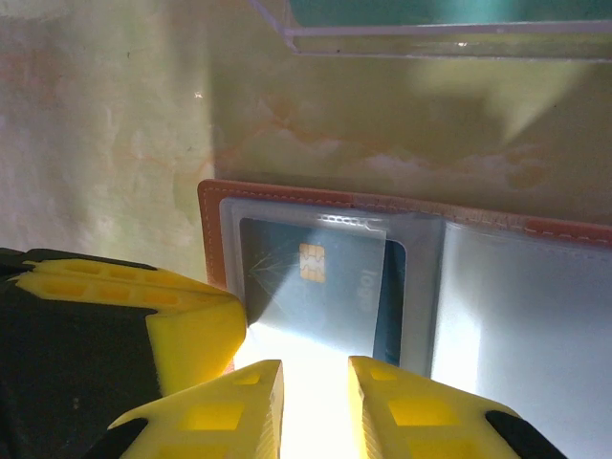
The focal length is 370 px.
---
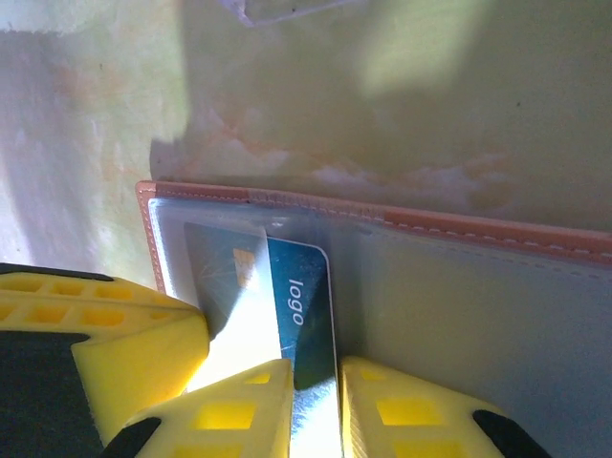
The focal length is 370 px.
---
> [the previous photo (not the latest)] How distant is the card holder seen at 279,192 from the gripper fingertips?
6cm.
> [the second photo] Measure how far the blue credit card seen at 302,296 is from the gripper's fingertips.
2cm.
